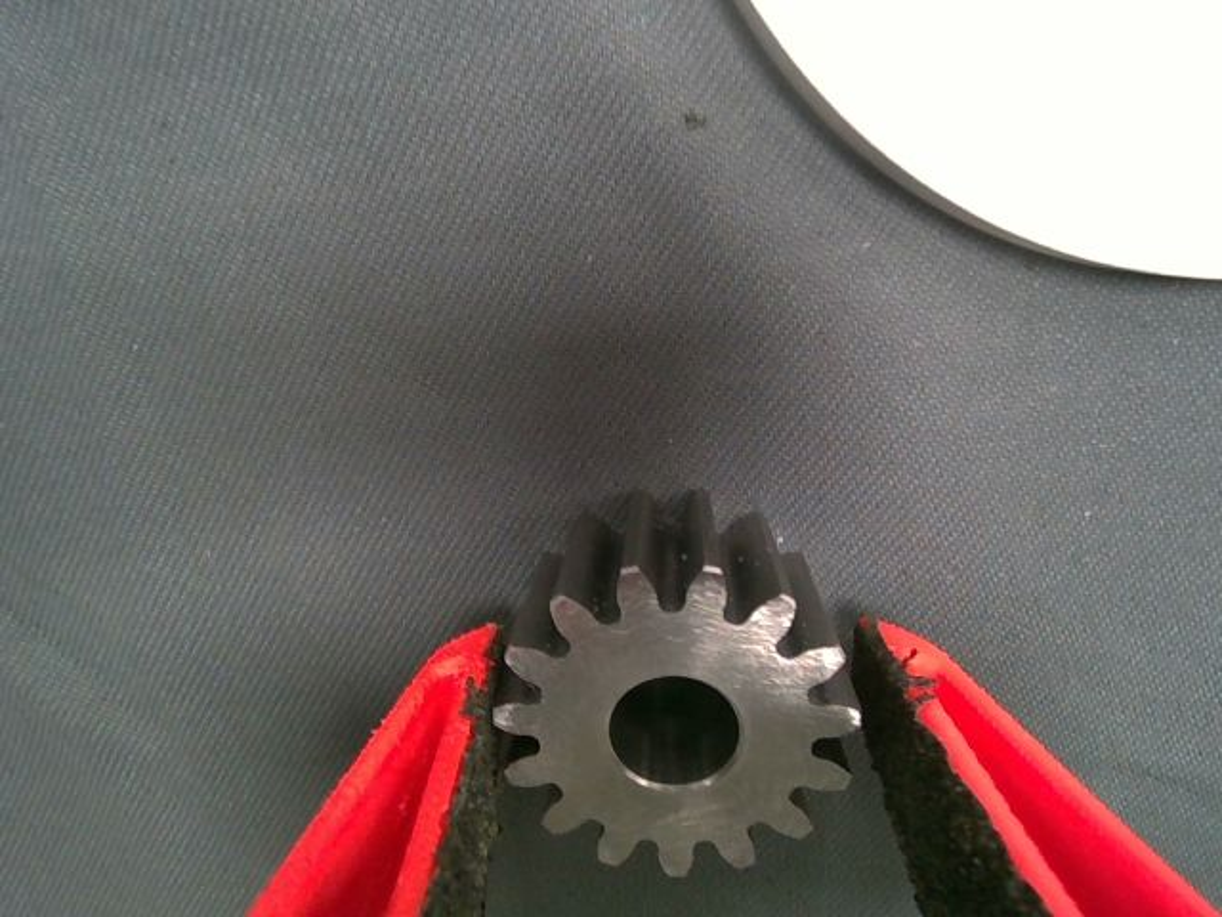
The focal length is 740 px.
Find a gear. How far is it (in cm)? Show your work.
Position in the image: (673, 654)
Edge pixels: (507, 651), (858, 714)
Apparent size = sqrt((858 - 507)^2 + (714 - 651)^2) = 357 px
Physical size ≈ 3.9 cm
Depth = focal length * physical size / apparent size = 740 * 3.9 / 357 = 8.1 cm
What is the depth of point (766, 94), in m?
0.082
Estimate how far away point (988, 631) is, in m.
0.103
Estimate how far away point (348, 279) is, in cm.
9.1
